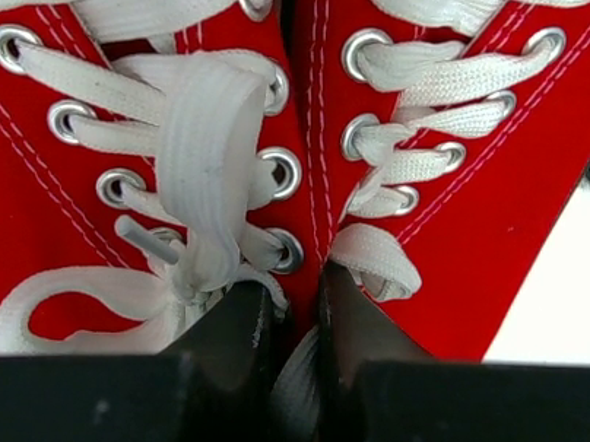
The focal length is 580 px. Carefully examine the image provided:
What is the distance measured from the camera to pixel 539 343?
1.232 feet

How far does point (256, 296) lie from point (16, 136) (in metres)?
0.050

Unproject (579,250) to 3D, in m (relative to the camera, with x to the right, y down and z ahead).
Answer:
(0.180, 0.018, 0.360)

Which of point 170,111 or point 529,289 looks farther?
point 529,289

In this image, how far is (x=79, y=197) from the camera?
10.6 centimetres

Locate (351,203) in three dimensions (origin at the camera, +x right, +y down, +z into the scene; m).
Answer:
(0.011, -0.004, 0.114)

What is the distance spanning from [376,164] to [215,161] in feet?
0.108

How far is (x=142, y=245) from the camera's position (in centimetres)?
10.4

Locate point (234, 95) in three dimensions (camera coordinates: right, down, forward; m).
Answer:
(-0.009, -0.019, 0.085)

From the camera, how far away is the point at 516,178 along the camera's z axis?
0.125m

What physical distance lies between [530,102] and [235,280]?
0.069 meters

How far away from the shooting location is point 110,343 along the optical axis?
121 mm

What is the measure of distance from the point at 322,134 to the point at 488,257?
0.060 metres

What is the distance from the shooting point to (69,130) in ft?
0.328

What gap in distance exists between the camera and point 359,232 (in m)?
0.120

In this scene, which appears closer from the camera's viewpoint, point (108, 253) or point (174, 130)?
point (174, 130)

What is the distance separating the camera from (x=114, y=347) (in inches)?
4.76

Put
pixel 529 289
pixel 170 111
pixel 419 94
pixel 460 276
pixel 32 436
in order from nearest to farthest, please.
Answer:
1. pixel 32 436
2. pixel 170 111
3. pixel 419 94
4. pixel 460 276
5. pixel 529 289

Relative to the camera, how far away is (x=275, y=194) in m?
0.099

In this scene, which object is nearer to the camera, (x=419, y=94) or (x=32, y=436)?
(x=32, y=436)

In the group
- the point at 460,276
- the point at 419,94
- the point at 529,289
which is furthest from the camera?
the point at 529,289

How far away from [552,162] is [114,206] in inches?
3.65

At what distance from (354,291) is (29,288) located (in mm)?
64
